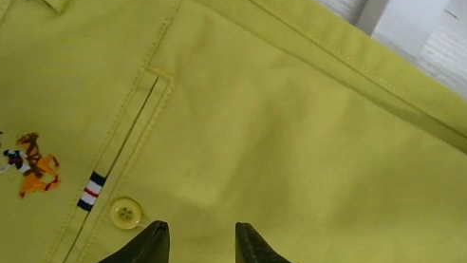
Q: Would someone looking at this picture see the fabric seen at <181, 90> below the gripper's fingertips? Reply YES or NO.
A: NO.
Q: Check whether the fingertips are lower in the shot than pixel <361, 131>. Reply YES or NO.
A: YES.
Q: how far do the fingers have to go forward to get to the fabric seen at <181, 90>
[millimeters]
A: The fabric seen at <181, 90> is 64 millimeters ahead.
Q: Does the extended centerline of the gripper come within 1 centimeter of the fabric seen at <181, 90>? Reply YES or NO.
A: NO.
